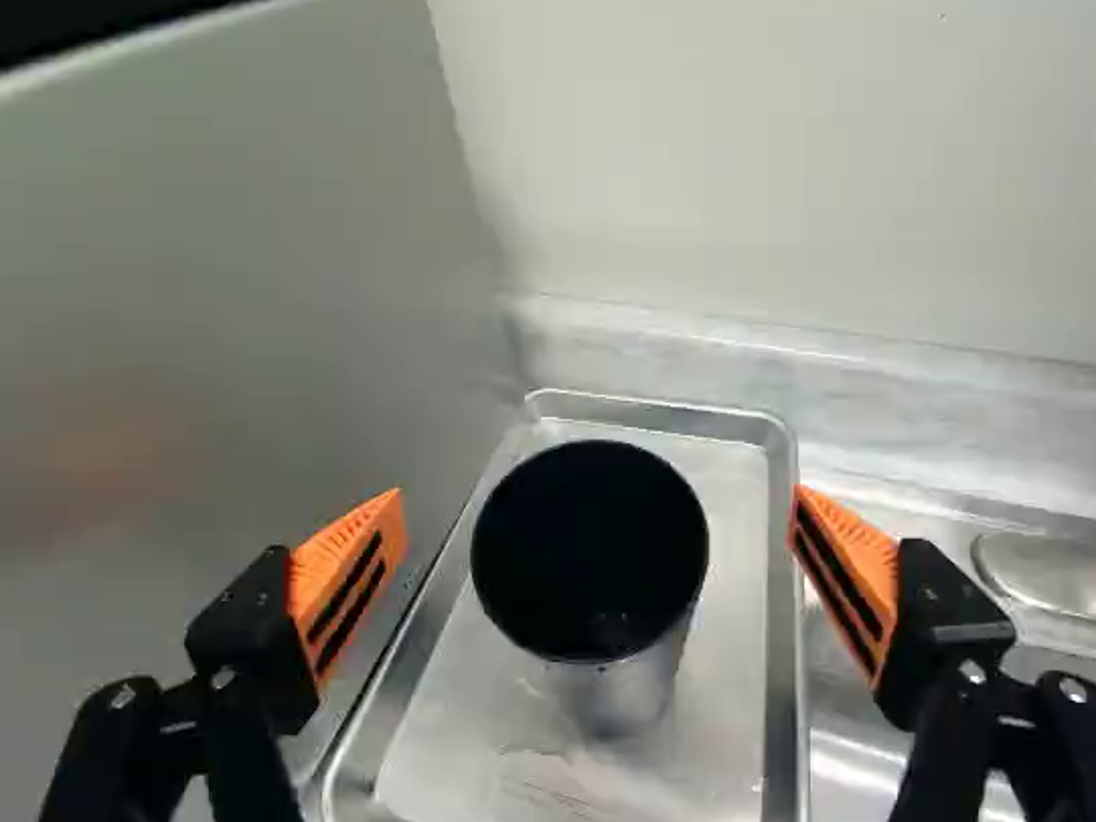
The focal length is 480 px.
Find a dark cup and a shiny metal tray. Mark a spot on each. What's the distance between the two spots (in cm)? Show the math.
Dark cup: at (588, 551), depth ≈ 25.5 cm
Shiny metal tray: at (454, 760), depth ≈ 26.8 cm
Difference across the image ≈ 14.2 cm
Depth difference = 26.8 − 25.5 = 1.3 cm
Distance = √(difference across the image² + depth difference²) = √(14.2² + 1.3²) = 14.3 cm
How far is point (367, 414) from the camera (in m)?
0.241
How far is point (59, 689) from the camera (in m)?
0.135
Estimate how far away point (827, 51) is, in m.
0.253
